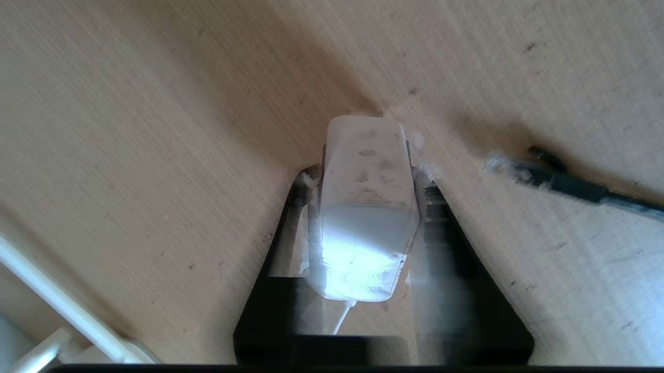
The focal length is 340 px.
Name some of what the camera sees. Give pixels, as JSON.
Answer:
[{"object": "adapter", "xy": [365, 202]}]

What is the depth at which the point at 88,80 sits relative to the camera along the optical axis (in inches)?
6.42

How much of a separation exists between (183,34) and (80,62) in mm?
58

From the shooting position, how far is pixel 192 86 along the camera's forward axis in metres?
0.157

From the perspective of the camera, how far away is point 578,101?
0.123 metres

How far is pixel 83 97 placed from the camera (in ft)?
0.539

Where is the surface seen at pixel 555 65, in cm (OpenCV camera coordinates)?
(8.0, -4.5, 12.0)

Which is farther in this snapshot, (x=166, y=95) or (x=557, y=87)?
(x=166, y=95)

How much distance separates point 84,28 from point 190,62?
6.0 cm

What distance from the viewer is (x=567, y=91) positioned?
0.122 m

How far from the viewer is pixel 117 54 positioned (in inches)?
6.31

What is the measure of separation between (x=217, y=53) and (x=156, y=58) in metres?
0.033

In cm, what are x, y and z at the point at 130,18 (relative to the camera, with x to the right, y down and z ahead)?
(-9.4, -8.1, 15.6)

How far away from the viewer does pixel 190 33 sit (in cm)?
15.1

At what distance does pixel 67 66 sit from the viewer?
165 mm

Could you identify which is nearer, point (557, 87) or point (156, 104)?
point (557, 87)

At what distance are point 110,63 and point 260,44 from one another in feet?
0.259
